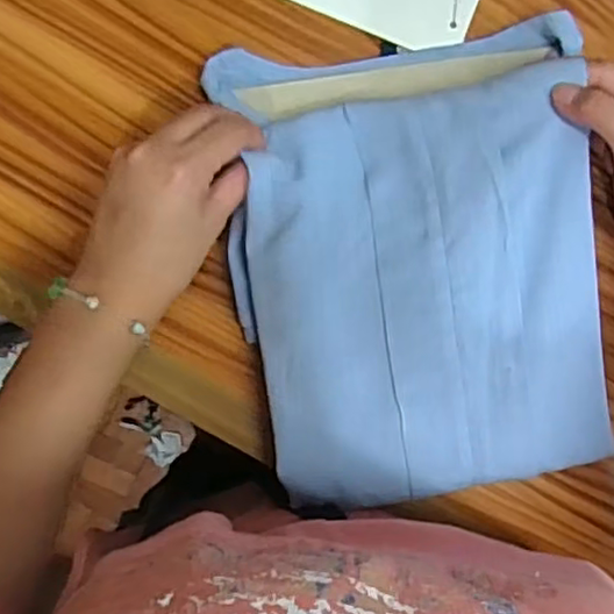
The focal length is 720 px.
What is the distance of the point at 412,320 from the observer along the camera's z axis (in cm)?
41.9

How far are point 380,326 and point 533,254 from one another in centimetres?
9.8

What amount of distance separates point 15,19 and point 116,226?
164mm

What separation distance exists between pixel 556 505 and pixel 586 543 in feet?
0.115

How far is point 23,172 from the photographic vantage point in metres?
0.469

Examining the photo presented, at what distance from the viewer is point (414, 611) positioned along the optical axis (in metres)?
0.250

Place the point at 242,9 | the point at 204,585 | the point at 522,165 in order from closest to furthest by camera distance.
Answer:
1. the point at 204,585
2. the point at 522,165
3. the point at 242,9

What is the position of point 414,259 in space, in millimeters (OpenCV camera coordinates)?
(64, -26, 423)

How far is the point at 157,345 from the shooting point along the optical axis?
0.462m

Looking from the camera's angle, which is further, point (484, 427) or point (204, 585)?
point (484, 427)

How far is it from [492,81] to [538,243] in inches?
3.76

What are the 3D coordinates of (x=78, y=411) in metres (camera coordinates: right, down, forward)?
(-0.114, 0.054, 0.371)

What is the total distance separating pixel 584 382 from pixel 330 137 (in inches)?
8.25

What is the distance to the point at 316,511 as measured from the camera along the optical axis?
443 mm

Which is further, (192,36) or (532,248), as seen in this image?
(192,36)

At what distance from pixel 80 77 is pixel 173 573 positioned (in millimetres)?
323

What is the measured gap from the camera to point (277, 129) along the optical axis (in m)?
0.432

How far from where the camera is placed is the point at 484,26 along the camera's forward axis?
0.451m

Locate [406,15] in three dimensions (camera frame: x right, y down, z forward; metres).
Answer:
(0.062, -0.174, 0.452)

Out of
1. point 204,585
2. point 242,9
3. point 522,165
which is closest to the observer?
point 204,585

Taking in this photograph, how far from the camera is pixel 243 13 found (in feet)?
1.505

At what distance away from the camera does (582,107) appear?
1.301 feet

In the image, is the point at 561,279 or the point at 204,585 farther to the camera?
the point at 561,279
